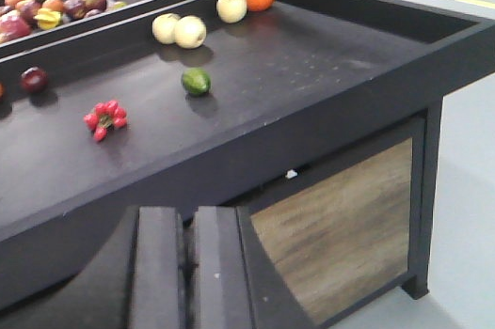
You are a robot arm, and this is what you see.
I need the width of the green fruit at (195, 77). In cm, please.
6.1 centimeters

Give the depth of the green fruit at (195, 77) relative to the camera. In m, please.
0.948 meters

